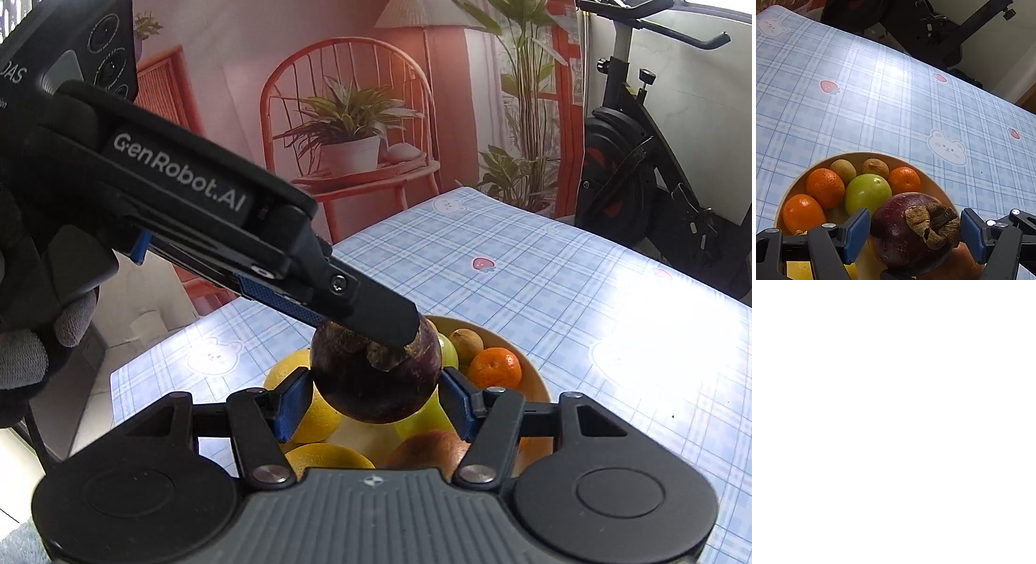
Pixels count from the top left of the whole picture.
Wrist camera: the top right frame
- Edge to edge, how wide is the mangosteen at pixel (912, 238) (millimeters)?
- roughly 51 mm
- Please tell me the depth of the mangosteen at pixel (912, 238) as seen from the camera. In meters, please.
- roughly 0.138 m
